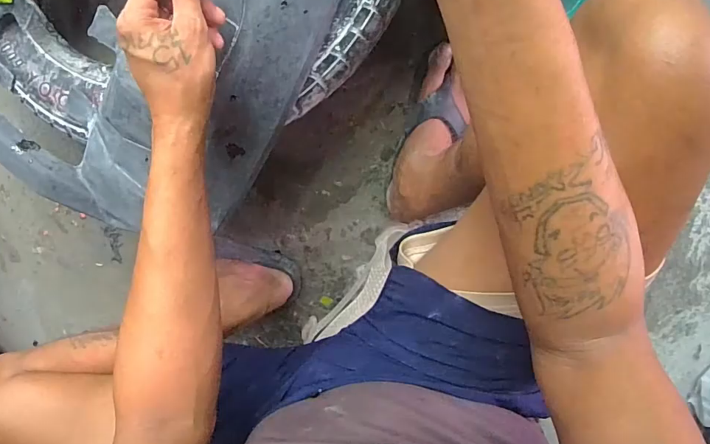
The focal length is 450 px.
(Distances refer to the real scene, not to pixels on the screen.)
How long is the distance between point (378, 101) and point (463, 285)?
1.183 feet

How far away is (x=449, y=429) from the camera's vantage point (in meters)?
0.336

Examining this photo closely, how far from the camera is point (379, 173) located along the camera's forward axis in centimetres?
66.9

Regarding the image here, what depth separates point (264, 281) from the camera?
66.0cm

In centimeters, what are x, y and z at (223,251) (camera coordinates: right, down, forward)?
(-20.3, 4.8, 68.9)

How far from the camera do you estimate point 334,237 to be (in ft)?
2.343

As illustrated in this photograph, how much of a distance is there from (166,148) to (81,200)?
20.4 cm

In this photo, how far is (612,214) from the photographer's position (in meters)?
0.198

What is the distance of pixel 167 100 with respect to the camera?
289 millimetres

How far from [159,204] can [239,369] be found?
260 millimetres

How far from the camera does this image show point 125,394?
295 millimetres

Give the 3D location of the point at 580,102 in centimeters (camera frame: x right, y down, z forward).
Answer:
(10.0, -4.5, 17.4)

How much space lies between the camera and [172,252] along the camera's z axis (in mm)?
305

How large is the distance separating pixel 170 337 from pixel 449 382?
0.228m

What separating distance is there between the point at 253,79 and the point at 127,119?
133 millimetres

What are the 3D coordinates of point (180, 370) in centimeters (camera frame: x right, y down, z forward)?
(-12.3, 11.5, 30.8)

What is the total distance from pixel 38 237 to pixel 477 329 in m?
0.847

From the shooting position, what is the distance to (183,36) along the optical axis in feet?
0.914
